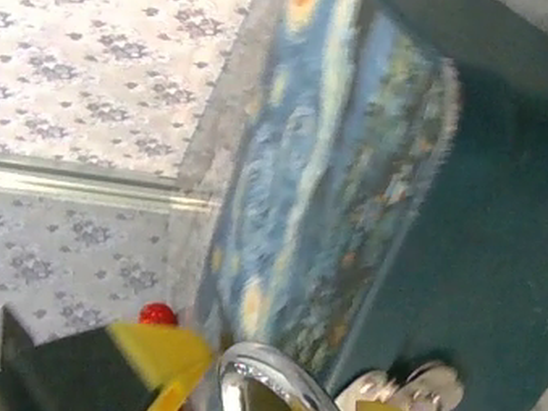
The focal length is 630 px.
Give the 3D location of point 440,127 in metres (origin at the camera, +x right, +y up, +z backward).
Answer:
(0.033, 0.016, -0.124)

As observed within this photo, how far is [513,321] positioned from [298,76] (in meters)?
0.100

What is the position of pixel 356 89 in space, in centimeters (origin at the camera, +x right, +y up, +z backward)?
(2.1, 3.0, -16.1)

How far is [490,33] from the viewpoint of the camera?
16.6 cm

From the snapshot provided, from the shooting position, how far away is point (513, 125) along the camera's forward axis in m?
0.124

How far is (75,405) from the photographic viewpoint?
8.78 inches

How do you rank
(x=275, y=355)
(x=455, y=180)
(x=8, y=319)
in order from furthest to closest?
(x=8, y=319), (x=455, y=180), (x=275, y=355)

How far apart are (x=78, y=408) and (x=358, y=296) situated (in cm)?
12.4

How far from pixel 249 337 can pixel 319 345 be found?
2.20 inches

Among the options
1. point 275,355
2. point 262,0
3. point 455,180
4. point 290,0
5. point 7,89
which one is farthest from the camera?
point 7,89

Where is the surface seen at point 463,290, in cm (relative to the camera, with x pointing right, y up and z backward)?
(4.5, -2.0, -14.6)

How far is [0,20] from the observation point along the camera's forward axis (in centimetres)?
64.2

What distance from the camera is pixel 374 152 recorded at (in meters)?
0.147

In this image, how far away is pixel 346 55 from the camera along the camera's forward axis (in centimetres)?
16.9

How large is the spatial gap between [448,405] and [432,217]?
0.064 meters

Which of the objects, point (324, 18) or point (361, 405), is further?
point (324, 18)

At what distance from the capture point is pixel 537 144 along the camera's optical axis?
0.127 meters

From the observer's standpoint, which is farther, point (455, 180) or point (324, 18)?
point (324, 18)

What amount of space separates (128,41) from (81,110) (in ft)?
0.456

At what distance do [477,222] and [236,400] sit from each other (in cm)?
6.7

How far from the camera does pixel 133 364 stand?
0.233m

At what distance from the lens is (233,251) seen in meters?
0.248

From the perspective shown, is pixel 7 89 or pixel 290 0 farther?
pixel 7 89
